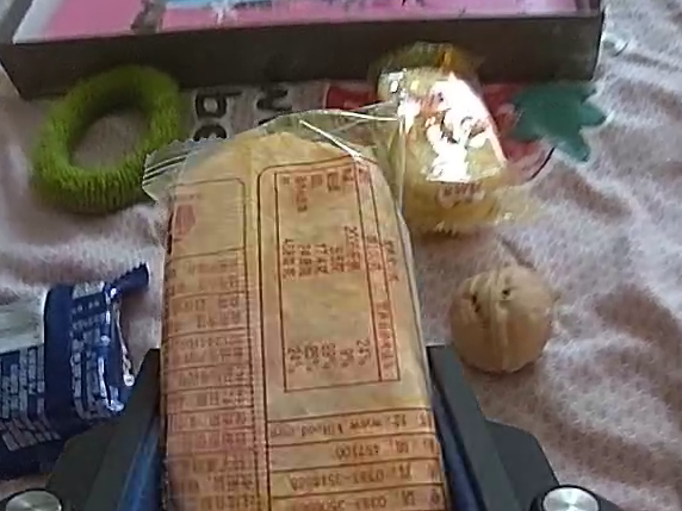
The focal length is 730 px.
Q1. Seen from the camera, is the motion right or left when the hand shifts sideways from where the long cake pack is to where the blue packet at (54, 372) is?
A1. left

Q2. Which way should the walnut slide to get closer to the centre of the photo, left or right?
A2. left

Q3. From the camera's view, would pushing the yellow snack on its right side make it slide toward the long cake pack?
A3. yes

Q4. A guess about which side of the walnut the blue packet at (54, 372) is on turned out correct. Which side was guessed, right or left?
A4. left

Q5. With depth measured from the camera, does `depth(the long cake pack) < depth(the blue packet at (54, 372))` hold?
A5. yes

Q6. Suppose a camera move to centre the yellow snack is too small. Which side of centre will the yellow snack still be on, right or left?
A6. right

